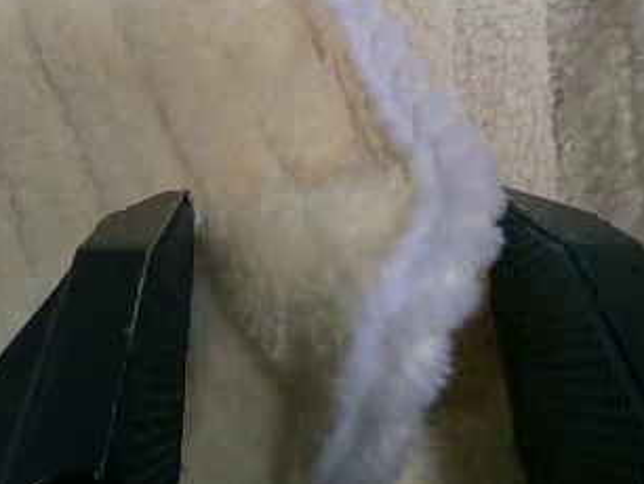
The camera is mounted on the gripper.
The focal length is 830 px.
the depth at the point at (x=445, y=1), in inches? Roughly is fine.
4 in
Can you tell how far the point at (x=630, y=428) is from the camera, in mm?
68 mm
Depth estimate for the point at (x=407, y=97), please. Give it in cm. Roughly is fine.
10 cm
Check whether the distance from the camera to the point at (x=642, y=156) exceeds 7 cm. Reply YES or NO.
YES
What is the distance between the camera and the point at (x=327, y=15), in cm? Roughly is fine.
11 cm
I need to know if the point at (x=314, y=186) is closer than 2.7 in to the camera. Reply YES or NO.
NO
